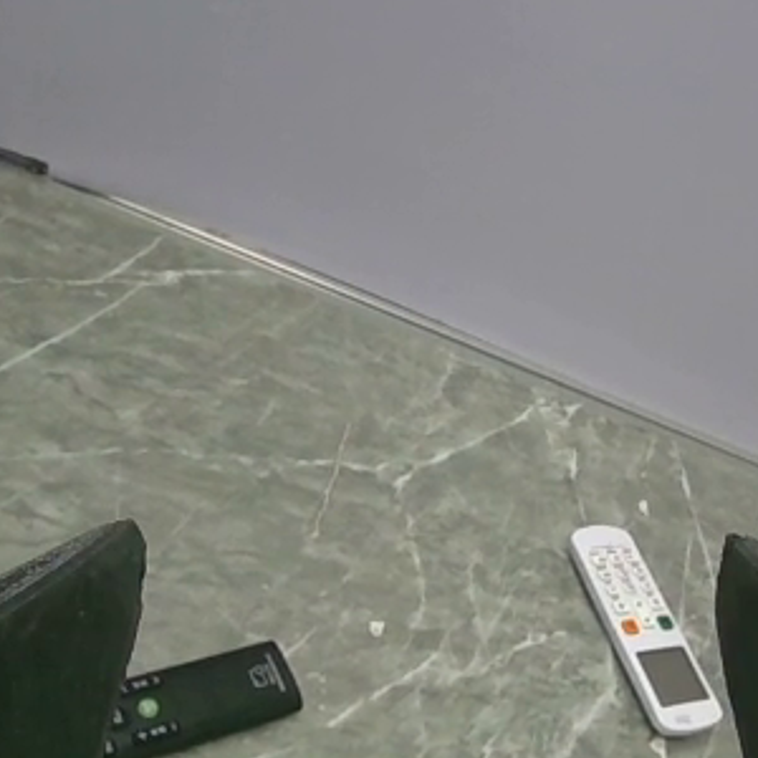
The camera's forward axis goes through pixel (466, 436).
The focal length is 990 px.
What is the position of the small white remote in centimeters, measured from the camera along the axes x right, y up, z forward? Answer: (10.5, -11.4, 59.8)
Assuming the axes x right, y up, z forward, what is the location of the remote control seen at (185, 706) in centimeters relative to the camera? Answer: (-12.8, -12.3, 45.0)
